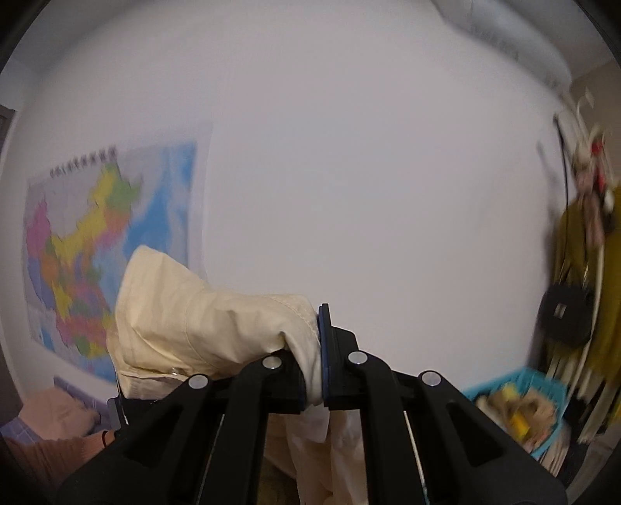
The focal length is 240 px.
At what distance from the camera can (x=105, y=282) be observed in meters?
0.400

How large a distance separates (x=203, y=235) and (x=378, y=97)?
1.596 ft

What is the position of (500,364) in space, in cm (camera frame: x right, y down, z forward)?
(51.3, 30.2, 44.3)

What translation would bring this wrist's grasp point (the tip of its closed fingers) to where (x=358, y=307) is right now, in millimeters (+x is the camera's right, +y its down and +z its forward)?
(88, 65, 309)

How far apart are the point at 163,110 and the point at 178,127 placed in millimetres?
89

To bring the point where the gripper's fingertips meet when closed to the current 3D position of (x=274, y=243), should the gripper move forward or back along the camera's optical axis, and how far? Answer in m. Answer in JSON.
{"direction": "forward", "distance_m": 0.302}

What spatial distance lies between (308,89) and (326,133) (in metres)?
0.124

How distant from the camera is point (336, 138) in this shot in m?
0.443

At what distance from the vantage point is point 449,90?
0.471 metres

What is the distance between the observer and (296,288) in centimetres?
43.3

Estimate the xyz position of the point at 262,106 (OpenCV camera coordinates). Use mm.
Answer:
(-103, -311, 434)

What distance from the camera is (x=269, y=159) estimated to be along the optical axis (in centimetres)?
43.4

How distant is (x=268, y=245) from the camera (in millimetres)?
430

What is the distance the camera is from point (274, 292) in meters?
0.430

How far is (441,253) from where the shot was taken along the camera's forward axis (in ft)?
1.482

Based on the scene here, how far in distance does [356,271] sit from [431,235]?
0.582 feet

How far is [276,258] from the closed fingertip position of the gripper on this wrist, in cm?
30.9

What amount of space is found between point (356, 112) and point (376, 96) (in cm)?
7.6

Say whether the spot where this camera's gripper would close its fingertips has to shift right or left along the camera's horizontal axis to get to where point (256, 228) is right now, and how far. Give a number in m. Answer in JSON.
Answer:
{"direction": "left", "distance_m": 0.100}

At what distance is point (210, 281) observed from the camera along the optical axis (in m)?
0.421

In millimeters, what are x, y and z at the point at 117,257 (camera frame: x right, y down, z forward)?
(-428, 9, 402)

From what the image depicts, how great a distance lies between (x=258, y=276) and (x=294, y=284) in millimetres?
67
